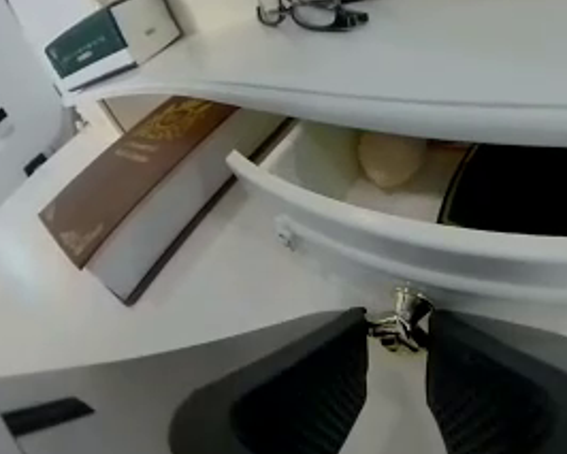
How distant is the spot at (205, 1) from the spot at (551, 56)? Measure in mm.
348 millimeters
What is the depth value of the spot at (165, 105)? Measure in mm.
329 millimeters
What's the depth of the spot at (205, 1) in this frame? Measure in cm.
30.6 centimeters
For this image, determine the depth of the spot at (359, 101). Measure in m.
0.101 meters
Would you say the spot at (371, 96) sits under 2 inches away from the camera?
No
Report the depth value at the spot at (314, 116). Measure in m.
0.120 meters
